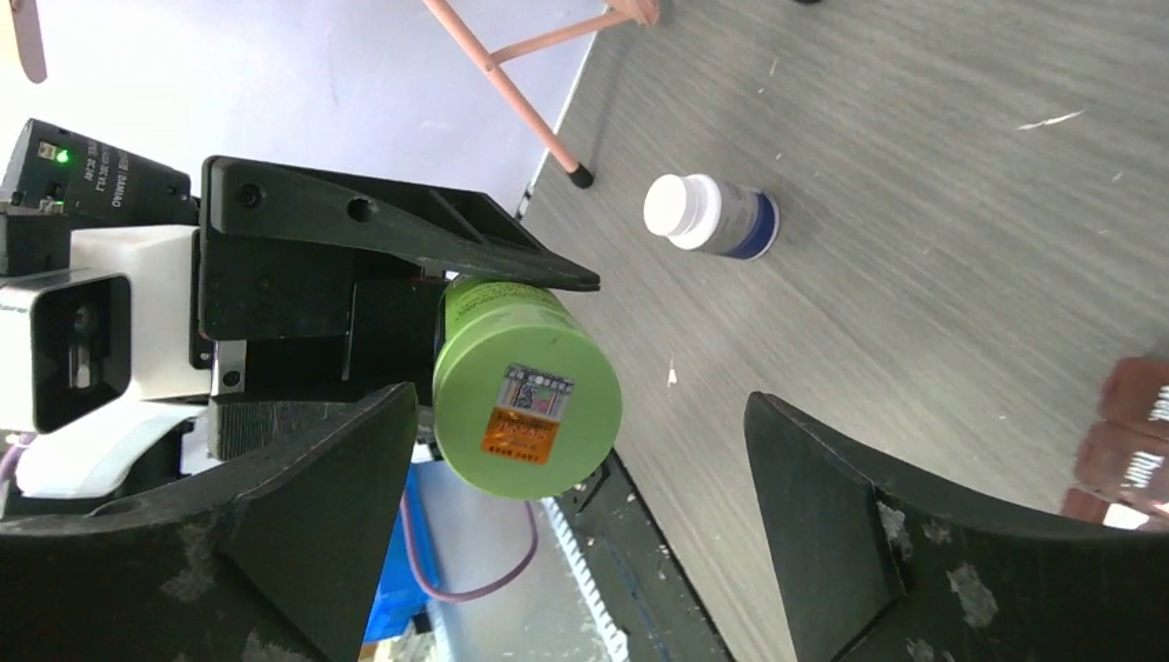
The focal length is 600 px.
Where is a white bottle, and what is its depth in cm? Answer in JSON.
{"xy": [716, 217], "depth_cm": 37.8}
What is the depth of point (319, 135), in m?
0.653
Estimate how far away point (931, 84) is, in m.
0.334
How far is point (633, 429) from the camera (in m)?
0.531
